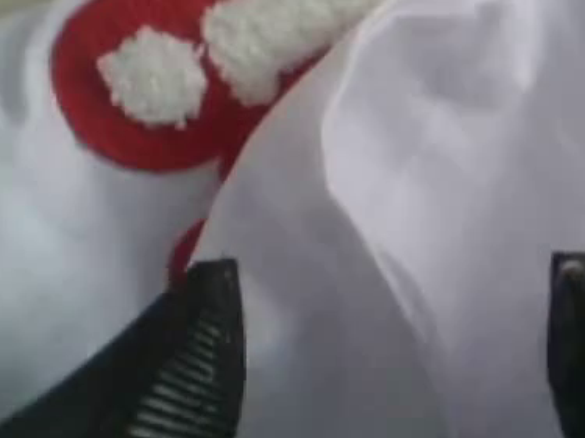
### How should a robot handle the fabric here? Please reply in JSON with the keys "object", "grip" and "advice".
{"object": "white fabric", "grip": "gentle pinch on a raised fold", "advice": "Lift slowly and avoid pulling on the fluffy decoration."}

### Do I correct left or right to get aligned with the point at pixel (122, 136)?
left

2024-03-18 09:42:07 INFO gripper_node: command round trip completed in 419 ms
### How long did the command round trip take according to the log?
The command round trip took 419 ms.

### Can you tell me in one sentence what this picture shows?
A blurry close-up shows folded white fabric with a red patch bearing fluffy white shapes, and dark gripper fingers at the lower left and right edges.

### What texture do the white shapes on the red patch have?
Fluffy and looped, like terry cloth

